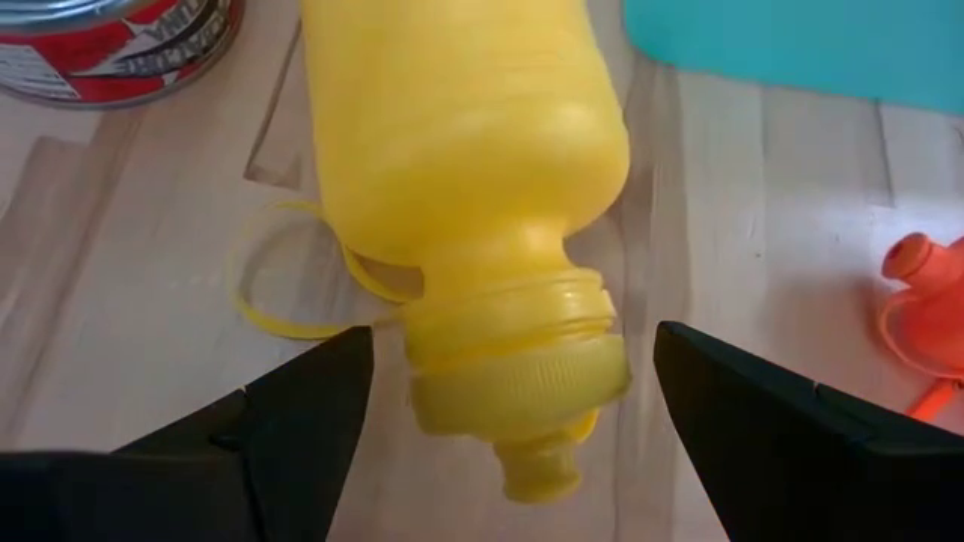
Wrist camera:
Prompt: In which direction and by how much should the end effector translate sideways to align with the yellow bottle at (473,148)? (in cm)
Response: 1.1cm left, roughly.

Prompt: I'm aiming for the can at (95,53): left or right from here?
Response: Left, as far as I can tell.

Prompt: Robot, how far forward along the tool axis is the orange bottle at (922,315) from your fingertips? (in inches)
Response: 1.7in more.

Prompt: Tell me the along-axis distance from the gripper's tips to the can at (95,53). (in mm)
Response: 46mm.

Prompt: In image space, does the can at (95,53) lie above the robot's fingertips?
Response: Yes.

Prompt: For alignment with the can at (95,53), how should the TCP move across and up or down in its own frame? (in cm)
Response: It's 11.3cm left and 6.5cm up.

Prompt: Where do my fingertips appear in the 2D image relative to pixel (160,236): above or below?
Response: In the 2D image, the fingertips are below pixel (160,236).

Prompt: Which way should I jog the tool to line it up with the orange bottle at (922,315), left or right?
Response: Right.

